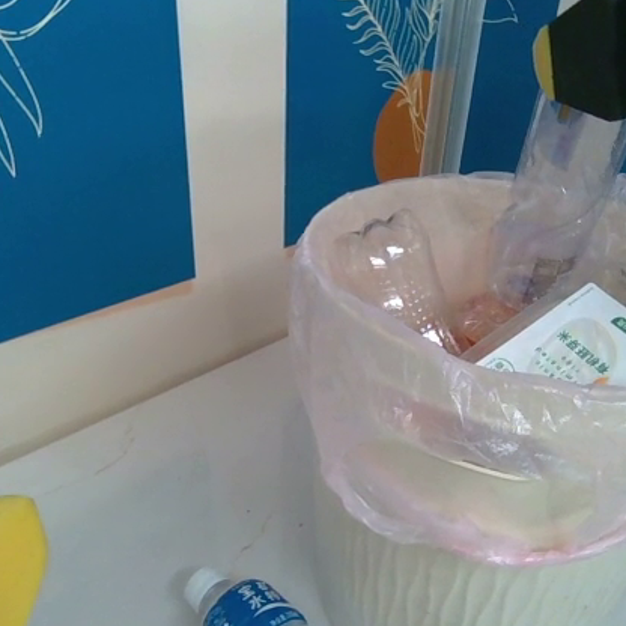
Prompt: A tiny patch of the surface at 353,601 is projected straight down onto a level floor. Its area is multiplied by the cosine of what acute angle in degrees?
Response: 84

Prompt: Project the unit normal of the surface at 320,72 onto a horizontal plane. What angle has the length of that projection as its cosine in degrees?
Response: 0

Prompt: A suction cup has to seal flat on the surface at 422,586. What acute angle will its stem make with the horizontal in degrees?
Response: 8

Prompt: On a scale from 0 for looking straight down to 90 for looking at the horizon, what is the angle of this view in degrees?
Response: 58

